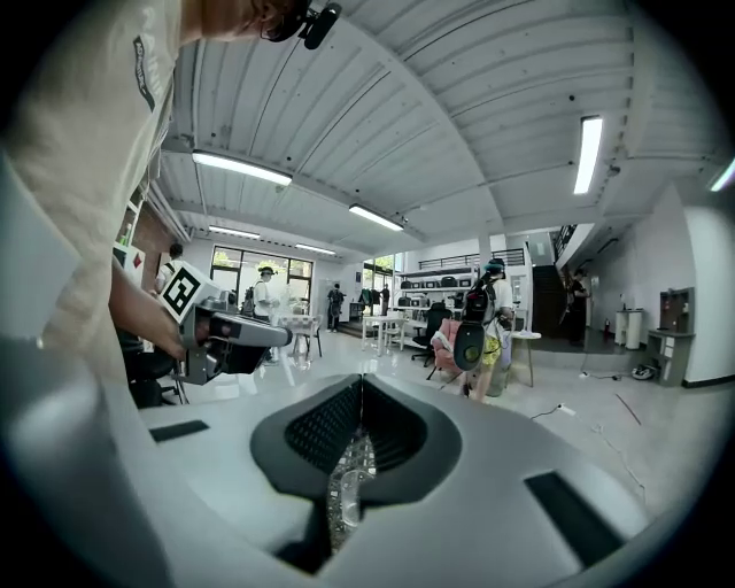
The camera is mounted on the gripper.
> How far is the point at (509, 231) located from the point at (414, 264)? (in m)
3.10
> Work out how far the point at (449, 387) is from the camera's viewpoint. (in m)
2.04
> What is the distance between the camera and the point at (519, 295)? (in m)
5.66
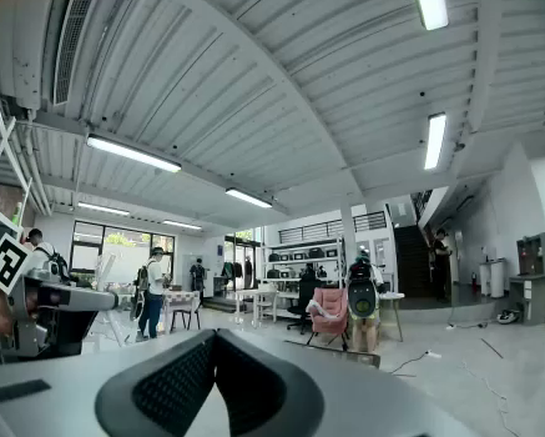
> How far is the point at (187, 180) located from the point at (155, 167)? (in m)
0.68
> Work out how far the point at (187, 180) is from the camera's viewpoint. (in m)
3.32
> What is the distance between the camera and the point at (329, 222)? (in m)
6.98
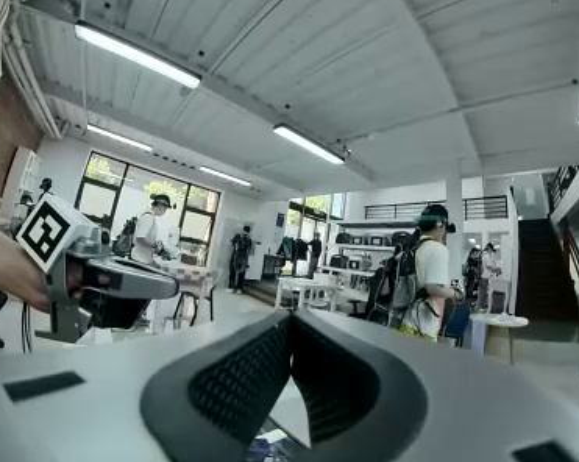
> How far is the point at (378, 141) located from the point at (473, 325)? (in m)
2.59
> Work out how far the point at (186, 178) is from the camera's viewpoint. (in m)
5.27
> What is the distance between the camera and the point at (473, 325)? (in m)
1.87
